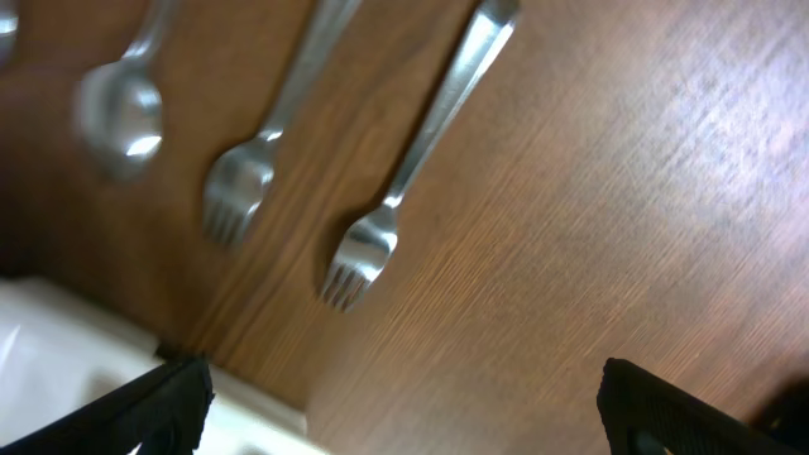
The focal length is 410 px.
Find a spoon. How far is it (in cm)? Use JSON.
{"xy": [119, 103], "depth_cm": 21.1}
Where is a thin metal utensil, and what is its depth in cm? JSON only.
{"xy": [367, 247], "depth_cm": 23.1}
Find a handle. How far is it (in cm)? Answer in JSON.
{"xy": [489, 29], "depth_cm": 20.1}
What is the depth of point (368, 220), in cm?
22.7
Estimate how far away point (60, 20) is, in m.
0.200
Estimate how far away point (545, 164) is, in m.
0.219
